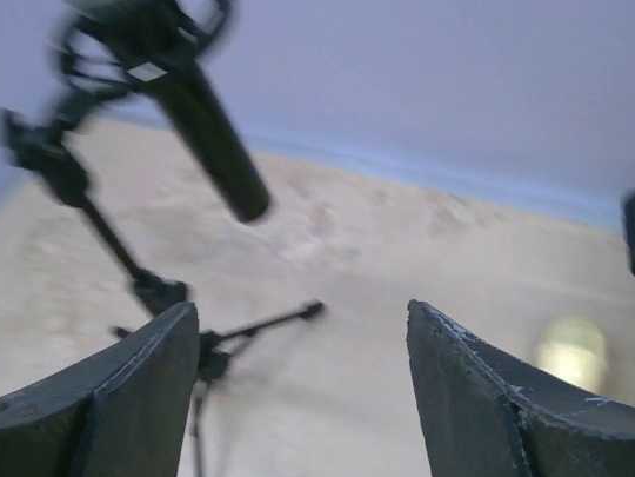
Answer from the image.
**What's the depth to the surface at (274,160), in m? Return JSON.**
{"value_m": 0.600}

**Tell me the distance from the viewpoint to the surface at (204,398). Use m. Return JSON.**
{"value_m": 0.425}

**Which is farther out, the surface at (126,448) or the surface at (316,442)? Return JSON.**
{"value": "surface at (316,442)"}

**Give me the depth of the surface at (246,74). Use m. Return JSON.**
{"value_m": 0.580}

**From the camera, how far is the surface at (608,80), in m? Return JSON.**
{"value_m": 0.411}

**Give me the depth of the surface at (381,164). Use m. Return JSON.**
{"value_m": 0.574}

